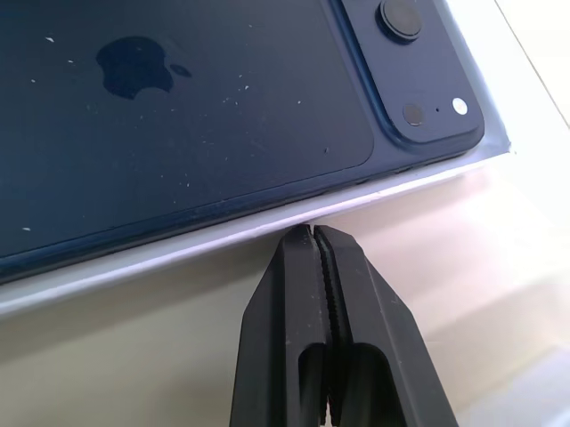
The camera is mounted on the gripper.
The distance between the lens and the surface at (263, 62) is 9 cm.
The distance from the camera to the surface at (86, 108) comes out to 8 cm.
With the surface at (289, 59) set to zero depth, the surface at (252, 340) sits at -3 cm.
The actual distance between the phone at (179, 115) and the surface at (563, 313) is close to 16 cm.
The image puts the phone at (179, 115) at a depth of 8 cm.
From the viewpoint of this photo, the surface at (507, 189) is 15 cm away.
